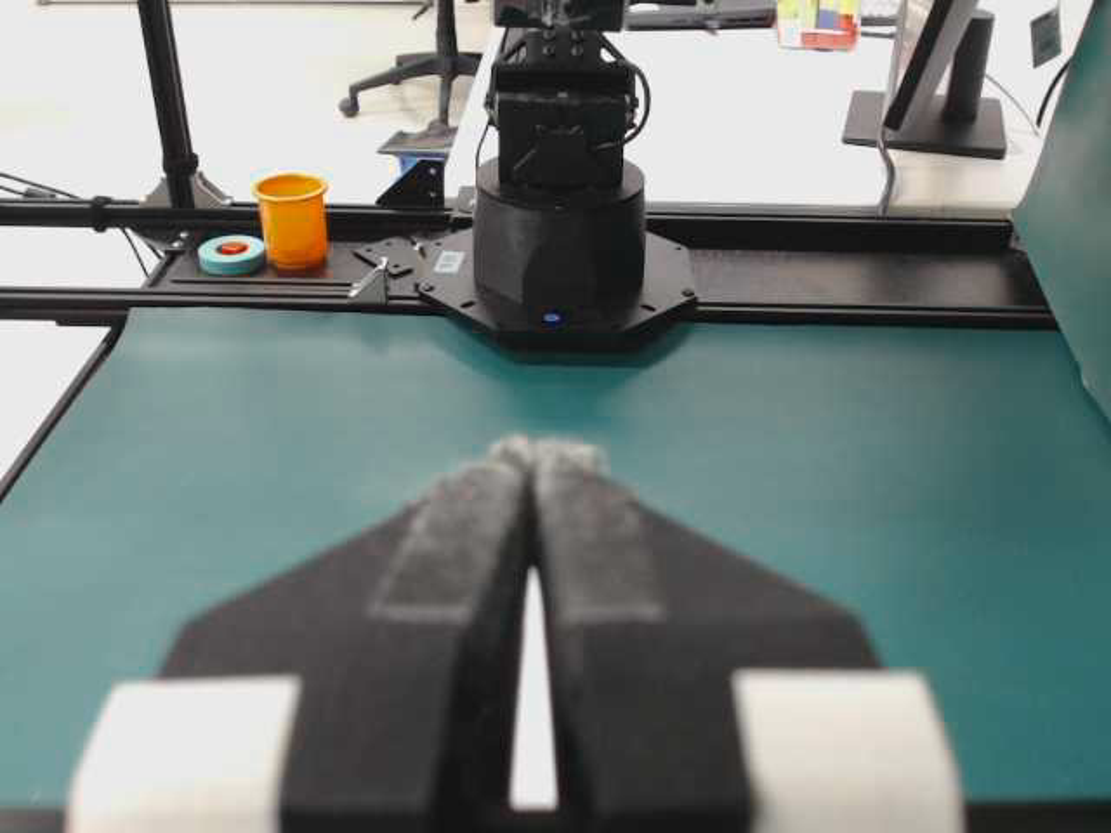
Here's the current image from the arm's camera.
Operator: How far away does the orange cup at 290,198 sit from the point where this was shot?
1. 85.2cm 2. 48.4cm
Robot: 1. 85.2cm
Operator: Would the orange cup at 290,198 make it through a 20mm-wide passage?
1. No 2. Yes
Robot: 1. No
